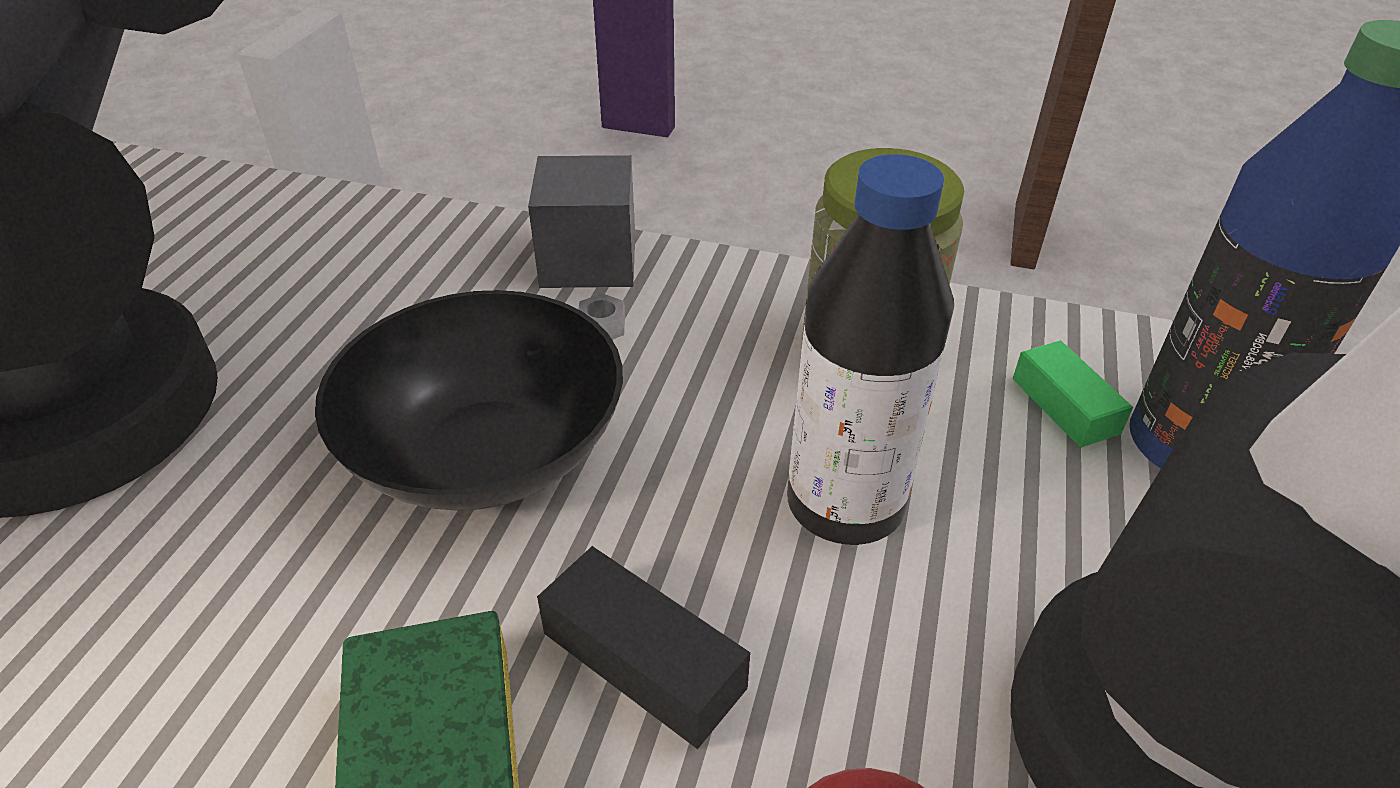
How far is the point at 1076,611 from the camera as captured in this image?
0.366 metres

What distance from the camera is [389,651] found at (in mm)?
358

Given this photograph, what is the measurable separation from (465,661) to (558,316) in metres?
0.197

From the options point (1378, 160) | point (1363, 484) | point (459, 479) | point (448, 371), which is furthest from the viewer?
point (448, 371)

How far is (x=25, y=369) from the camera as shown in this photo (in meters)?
0.424

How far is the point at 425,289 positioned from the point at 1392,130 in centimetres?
48.0

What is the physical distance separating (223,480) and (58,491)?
0.224 ft

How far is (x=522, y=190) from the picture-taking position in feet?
7.039

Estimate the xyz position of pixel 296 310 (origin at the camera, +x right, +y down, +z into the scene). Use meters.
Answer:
(-0.238, -0.049, 0.557)

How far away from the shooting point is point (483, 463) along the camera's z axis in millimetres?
463

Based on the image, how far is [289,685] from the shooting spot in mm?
379

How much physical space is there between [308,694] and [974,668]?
0.269m

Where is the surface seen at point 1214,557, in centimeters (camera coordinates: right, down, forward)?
(13.3, 4.2, 24.3)

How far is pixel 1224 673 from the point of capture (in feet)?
0.858

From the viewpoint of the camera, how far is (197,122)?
2.375m

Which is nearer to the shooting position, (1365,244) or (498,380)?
(1365,244)

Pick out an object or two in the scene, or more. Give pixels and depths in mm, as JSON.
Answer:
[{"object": "cube", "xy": [583, 221], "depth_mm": 543}]

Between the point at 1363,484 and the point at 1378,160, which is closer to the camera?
the point at 1363,484
